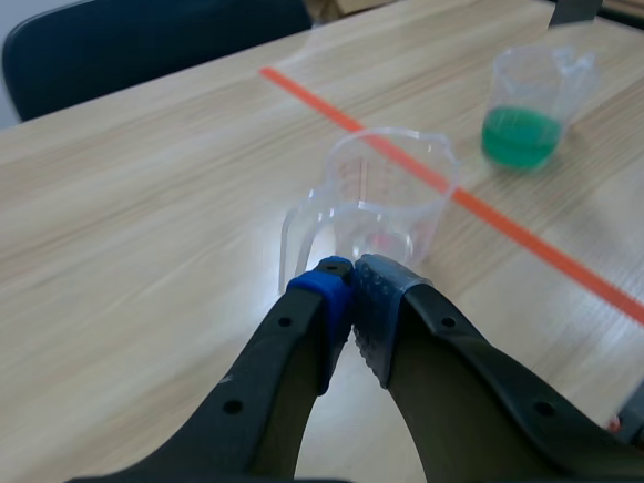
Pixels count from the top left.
What's the camera depth reading for point (x=607, y=12) in cm? -> Around 75.6 centimeters
From the camera, how far is point (x=90, y=64) in cm? -> Around 54.5 centimeters
Which has the lower depth value, point (x=78, y=207) or point (x=612, y=84)? -> Point (x=78, y=207)
Depth-wise, which is further back, point (x=617, y=64) or point (x=312, y=164)? -> Point (x=617, y=64)
is point (x=183, y=27) closer than 28 centimeters to the camera
(Y/N) -> N
